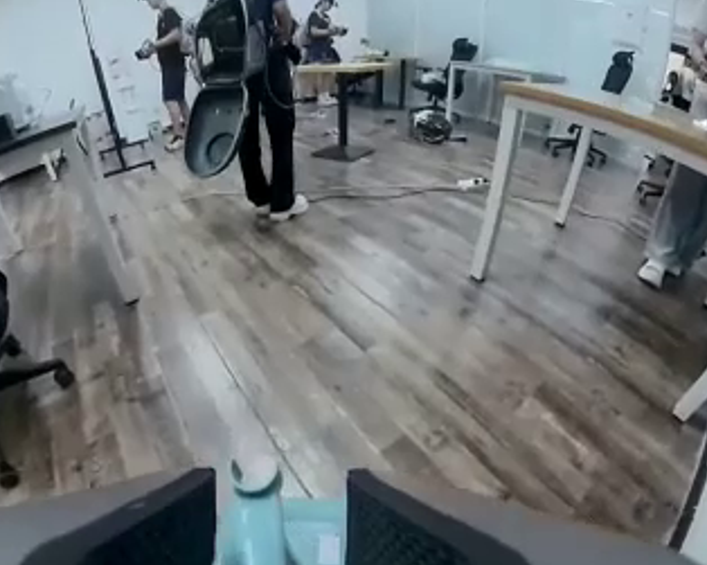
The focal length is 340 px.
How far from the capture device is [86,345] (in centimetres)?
105.1

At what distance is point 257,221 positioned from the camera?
6.084ft

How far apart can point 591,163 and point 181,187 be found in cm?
384.0

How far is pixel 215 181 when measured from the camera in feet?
7.961

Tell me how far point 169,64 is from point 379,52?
303.3cm

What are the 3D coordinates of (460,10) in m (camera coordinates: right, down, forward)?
(1.535, -3.577, 3.895)

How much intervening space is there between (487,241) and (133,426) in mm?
1407

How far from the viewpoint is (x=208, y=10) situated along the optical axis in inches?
48.39

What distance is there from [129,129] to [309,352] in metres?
4.401

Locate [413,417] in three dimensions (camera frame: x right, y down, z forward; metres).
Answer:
(0.176, 0.377, 0.927)

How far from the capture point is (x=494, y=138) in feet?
11.772

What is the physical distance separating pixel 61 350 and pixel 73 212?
1.720m

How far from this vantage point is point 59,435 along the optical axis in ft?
2.437

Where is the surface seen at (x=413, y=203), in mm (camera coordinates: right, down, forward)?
(368, -479, 2083)

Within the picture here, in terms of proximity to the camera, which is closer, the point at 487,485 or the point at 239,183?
the point at 487,485

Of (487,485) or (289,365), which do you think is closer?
(487,485)

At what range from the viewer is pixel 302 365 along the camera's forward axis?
105.4 centimetres

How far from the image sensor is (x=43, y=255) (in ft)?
5.227

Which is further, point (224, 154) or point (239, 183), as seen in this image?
point (239, 183)

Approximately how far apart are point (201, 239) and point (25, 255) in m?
1.304

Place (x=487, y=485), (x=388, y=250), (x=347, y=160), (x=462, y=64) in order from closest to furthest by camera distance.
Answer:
(x=487, y=485)
(x=388, y=250)
(x=347, y=160)
(x=462, y=64)

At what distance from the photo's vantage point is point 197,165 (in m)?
1.428

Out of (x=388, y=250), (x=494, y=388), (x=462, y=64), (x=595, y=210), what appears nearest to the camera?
(x=494, y=388)
